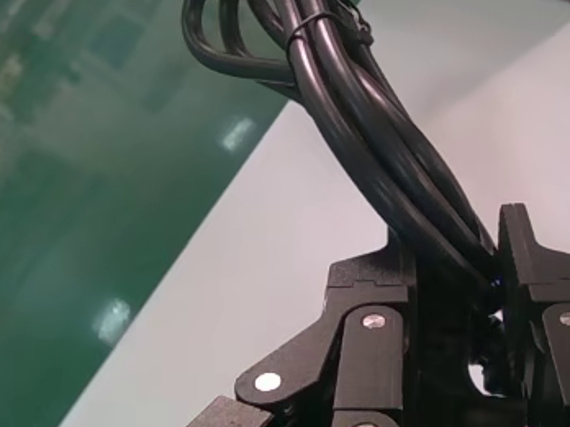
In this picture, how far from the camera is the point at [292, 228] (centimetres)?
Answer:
Its depth is about 41.0cm.
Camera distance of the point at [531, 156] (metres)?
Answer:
It's about 0.303m away.
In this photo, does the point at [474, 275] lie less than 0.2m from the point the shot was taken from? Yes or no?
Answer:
Yes.
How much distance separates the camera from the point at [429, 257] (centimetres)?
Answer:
It's 13.9cm away.
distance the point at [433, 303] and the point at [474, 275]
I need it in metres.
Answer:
Best guess: 0.010m.
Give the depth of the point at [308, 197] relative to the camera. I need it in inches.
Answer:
Somewhere near 16.3in.
